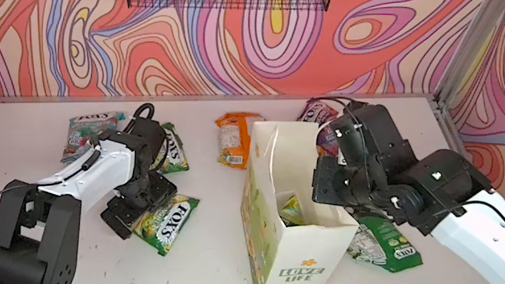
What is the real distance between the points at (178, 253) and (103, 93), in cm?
50.8
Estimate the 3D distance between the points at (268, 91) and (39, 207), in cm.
82.3
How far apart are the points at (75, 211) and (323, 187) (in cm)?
33.7
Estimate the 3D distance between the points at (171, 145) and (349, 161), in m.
0.570
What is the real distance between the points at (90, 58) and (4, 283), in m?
0.736
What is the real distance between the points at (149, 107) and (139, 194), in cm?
17.3
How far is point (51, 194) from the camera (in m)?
0.570
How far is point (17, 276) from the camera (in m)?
0.542
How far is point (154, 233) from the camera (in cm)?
95.9
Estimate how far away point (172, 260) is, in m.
0.955
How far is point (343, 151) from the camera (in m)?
0.590
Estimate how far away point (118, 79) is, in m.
1.237
